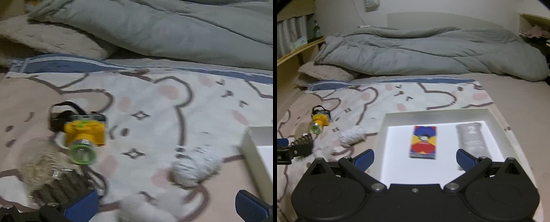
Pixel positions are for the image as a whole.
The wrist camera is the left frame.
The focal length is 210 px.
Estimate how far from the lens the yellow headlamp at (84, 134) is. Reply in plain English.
Approximately 34.0 cm.
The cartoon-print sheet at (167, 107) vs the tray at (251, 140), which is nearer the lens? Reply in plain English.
Going with the tray.
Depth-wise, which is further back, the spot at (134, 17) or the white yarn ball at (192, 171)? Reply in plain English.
It would be the spot at (134, 17).
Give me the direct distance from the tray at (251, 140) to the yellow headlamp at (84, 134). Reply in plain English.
I get 27.7 cm.
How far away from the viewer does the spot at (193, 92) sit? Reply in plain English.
It's roughly 46.9 cm from the lens.
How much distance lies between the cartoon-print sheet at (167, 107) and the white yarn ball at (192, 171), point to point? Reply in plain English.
~19.1 cm
